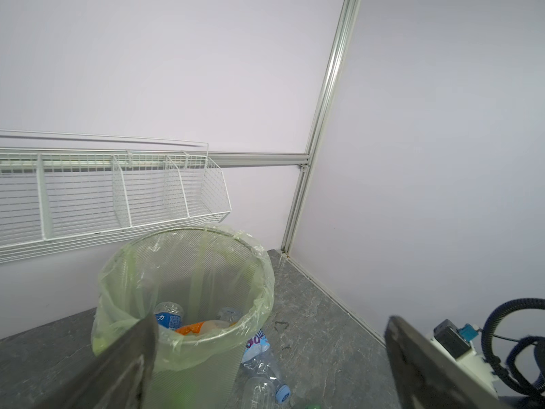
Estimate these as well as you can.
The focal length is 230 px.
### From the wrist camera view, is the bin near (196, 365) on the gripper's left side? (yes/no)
yes

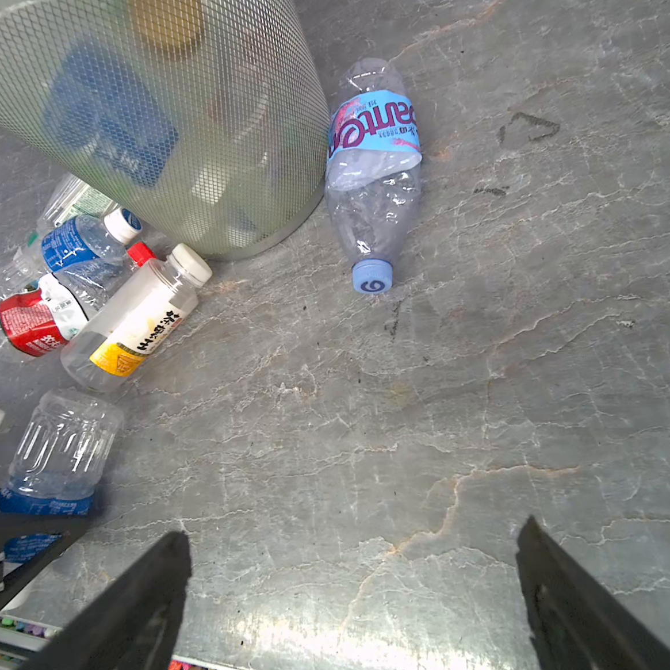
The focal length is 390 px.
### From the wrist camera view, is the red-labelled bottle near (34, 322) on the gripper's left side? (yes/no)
yes

